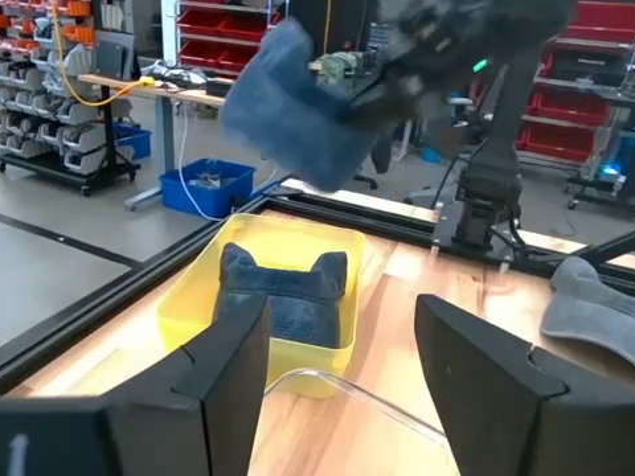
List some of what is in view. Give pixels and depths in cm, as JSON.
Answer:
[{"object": "yellow bin", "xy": [191, 298], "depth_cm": 44.1}, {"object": "carried hat", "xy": [296, 106], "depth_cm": 40.8}, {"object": "grey hat", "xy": [627, 317], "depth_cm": 49.1}, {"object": "folded blue hat", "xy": [283, 298], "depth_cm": 33.4}]

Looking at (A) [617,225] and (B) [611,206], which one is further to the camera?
(B) [611,206]

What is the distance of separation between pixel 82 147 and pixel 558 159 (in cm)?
366.0

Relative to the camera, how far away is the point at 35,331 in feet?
1.417

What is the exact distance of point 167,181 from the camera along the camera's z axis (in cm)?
271.6

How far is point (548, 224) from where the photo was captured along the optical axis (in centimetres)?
302.1

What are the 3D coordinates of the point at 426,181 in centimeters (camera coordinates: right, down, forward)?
(88.1, -45.4, 349.3)

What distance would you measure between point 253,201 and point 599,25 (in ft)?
12.113

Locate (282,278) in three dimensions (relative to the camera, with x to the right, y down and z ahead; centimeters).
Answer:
(-2.7, 3.1, 33.3)

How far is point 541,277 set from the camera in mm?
660

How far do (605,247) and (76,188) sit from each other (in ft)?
10.355

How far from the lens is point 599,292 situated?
20.89 inches

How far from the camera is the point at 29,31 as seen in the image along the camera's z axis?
2589 millimetres

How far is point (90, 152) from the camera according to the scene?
9.149 ft

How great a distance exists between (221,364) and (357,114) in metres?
0.369

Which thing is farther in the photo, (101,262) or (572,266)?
(101,262)

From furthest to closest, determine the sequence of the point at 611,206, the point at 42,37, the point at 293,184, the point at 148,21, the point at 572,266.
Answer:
the point at 148,21, the point at 611,206, the point at 42,37, the point at 293,184, the point at 572,266

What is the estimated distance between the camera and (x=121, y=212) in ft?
8.824
